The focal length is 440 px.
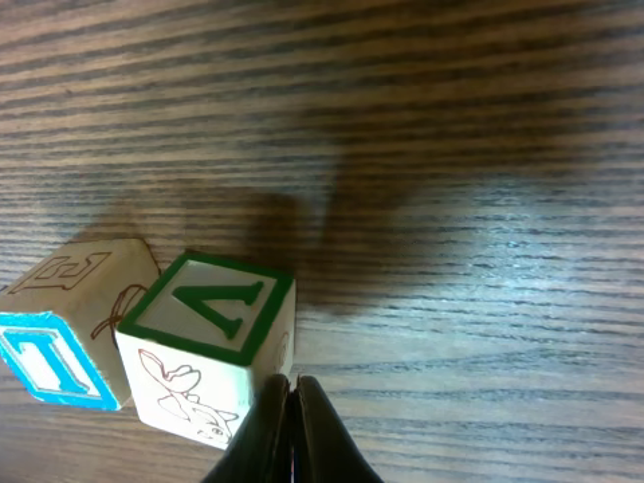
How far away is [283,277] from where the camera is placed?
0.341 ft

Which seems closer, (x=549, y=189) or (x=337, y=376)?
(x=549, y=189)

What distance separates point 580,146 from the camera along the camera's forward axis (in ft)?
0.245

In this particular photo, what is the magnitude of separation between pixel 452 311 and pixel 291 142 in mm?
51

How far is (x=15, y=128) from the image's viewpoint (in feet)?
0.333

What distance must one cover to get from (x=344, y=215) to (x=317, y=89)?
0.026 m

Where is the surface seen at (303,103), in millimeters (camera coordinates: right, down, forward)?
(-4, -26, 82)

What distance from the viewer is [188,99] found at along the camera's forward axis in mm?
87

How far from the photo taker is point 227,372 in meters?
0.084

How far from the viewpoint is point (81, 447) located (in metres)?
0.191

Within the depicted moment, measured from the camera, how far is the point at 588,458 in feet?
0.369

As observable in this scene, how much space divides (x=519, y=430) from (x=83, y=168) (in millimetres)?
127

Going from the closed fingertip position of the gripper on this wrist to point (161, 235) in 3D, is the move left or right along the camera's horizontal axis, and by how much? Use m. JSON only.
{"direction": "left", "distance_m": 0.034}

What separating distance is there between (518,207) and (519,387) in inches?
1.88

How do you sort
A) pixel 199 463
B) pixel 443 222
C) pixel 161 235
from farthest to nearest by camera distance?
1. pixel 199 463
2. pixel 161 235
3. pixel 443 222

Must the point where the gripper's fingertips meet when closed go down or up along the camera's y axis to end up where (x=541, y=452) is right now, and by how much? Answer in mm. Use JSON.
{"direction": "down", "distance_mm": 20}

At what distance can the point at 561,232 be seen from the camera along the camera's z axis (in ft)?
0.273

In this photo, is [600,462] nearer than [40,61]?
No

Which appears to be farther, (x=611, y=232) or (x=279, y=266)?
(x=279, y=266)

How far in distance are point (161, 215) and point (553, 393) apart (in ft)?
0.334

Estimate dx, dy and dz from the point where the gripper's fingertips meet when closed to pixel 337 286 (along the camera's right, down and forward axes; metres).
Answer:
(0.011, -0.024, 0.008)

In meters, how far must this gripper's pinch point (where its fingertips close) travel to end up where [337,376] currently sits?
0.028

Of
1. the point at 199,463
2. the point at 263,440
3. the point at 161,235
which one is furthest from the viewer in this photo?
the point at 199,463

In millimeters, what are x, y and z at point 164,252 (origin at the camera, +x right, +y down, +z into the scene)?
(-42, 3, 112)

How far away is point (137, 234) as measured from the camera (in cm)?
11.0

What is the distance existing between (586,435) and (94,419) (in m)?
0.172

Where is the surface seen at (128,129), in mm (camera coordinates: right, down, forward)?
(-43, -25, 94)
